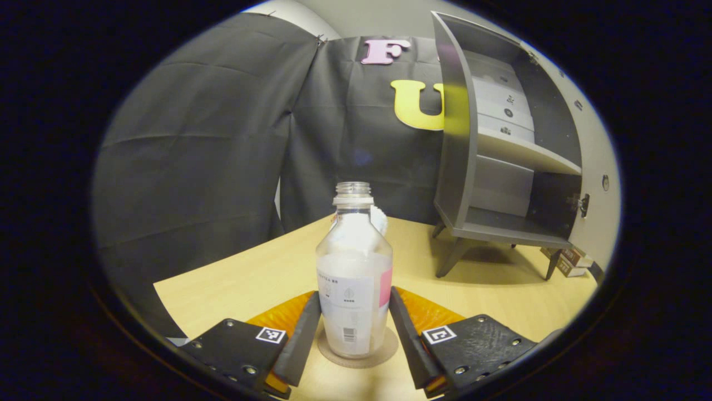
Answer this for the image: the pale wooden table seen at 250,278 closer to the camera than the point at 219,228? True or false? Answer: true
